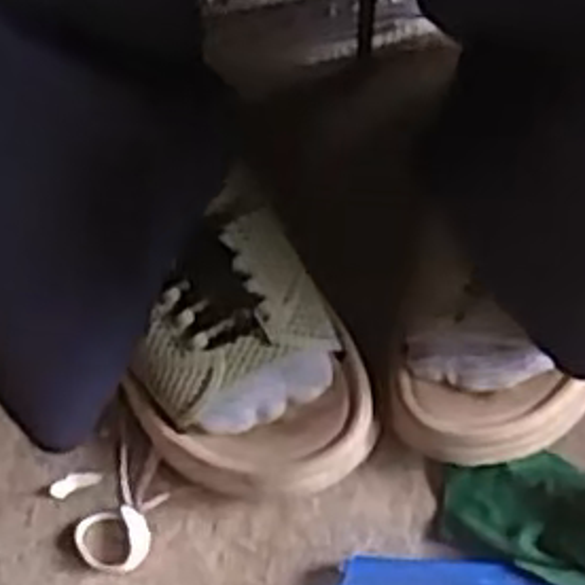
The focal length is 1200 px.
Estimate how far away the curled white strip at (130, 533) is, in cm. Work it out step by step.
Edges: (71, 539), (152, 539)
Physical span ≈ 3.8 cm
Span in pixels = 152 - 71 = 81 px
Depth = focal length × physical span / span in pixels = 1200 × 3.8 / 81 = 56.3 cm
